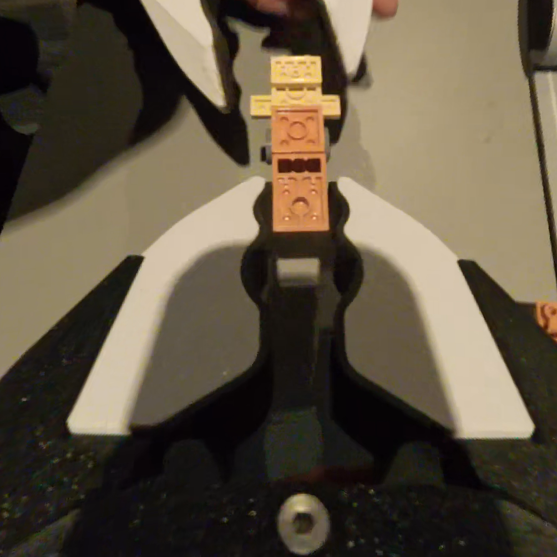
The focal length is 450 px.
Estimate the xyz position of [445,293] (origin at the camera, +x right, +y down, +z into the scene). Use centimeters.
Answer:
(3.3, 0.2, 8.6)

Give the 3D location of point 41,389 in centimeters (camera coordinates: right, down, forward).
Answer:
(-3.5, 1.6, 7.2)

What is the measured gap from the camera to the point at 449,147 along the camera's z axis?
0.640 ft

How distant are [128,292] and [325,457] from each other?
0.113 meters

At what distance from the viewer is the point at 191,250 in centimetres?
9.7

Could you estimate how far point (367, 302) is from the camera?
3.34 inches

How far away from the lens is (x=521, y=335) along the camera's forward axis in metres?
0.078

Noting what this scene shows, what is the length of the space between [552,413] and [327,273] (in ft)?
0.409

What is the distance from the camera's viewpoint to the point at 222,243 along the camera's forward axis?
99mm

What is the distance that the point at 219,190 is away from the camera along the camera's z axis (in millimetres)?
206

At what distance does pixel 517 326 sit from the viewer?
0.262ft

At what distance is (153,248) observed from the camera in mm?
98

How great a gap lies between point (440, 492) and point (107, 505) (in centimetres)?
3.8

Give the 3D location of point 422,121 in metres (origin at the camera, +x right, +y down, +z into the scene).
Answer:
(0.069, -0.076, 0.201)

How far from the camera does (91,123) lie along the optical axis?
0.225 metres
